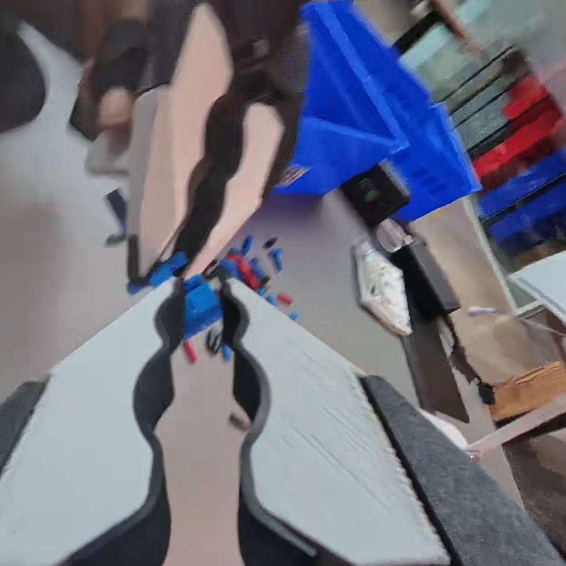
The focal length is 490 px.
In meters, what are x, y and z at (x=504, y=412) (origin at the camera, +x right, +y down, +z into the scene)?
(1.082, 0.675, 2.616)

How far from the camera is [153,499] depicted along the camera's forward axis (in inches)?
2.64

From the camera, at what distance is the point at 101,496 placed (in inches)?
2.60

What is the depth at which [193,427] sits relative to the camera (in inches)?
11.44

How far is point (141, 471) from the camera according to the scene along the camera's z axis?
2.79 inches

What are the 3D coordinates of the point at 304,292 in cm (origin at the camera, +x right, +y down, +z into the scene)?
(1.7, 1.3, 47.9)

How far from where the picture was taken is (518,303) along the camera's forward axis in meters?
4.450

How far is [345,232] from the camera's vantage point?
2.053ft

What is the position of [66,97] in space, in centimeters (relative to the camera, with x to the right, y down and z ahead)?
(-16.4, -13.6, 36.1)

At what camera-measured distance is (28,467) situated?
69 millimetres

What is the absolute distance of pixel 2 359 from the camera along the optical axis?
0.222m

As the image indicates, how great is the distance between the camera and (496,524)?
71 mm
